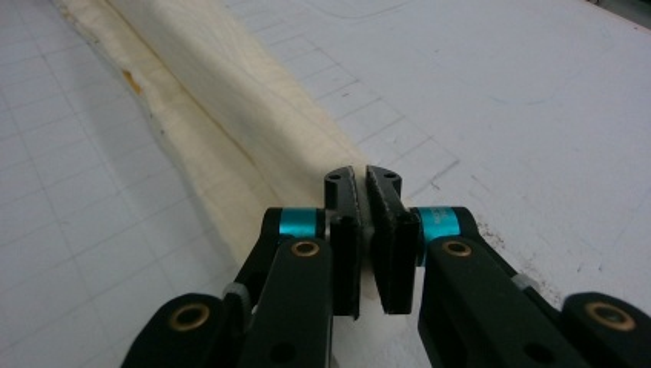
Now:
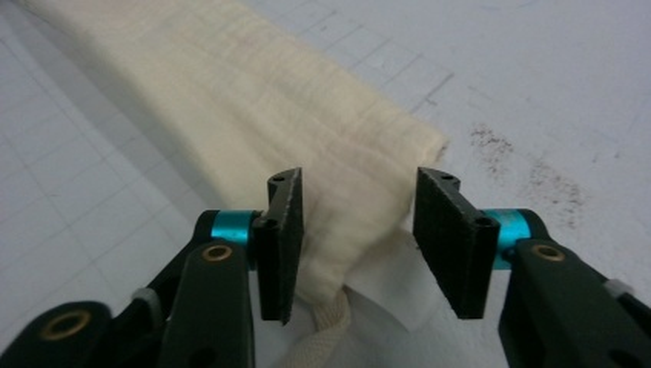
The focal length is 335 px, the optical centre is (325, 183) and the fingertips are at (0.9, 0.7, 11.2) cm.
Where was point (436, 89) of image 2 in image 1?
[441, 174]
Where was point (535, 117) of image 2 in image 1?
[529, 216]
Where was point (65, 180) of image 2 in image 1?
[78, 208]
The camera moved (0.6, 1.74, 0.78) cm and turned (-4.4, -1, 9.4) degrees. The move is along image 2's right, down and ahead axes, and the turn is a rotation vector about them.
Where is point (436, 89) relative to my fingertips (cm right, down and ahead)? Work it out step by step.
Same point in image 1: (441, 174)
Lens distortion: small
With the camera's turn undone = (441, 174) rotated by (4.4, 1, -9.4) degrees = (443, 129)
Disparity in y = 129 - 89 = 40 px
Pixels from centre = 129 - 183 = -54 px
Depth = (focal length * move down - pixels from centre * move ahead) / disparity = (335 * 1.74 - (-54) * 0.78) / 40 = (582.9 - (-42.12)) / 40 = 625.02 / 40 = 15.6 cm
Right of the camera = (x - centre x) * depth / focal length = (436 - 325) * 15.6 / 335 = 5.2 cm
Down from the camera = (y - centre y) * depth / focal length = (89 - 183) * 15.6 / 335 = -4.4 cm
From the fingertips = (right, down, depth) - fingertips = (5.2, -4.4, 15.6) - (0.9, 0.7, 11.2) = (4.3, -5.1, 4.4) cm
Between the fingers? no
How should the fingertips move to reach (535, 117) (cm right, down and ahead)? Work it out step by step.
Same point in image 1: (529, 216)
Lens distortion: small
With the camera's turn undone = (529, 216) rotated by (4.4, 1, -9.4) degrees = (537, 156)
Disparity in y = 156 - 117 = 39 px
Pixels from centre = 156 - 183 = -27 px
Depth = (focal length * move down - pixels from centre * move ahead) / disparity = (335 * 1.74 - (-27) * 0.78) / 39 = (582.9 - (-21.06)) / 39 = 603.96 / 39 = 15.5 cm
Right of the camera = (x - centre x) * depth / focal length = (535 - 325) * 15.5 / 335 = 9.7 cm
Down from the camera = (y - centre y) * depth / focal length = (117 - 183) * 15.5 / 335 = -3.1 cm
From the fingertips = (right, down, depth) - fingertips = (9.7, -3.1, 15.5) - (0.9, 0.7, 11.2) = (8.8, -3.8, 4.3) cm
Between the fingers? no
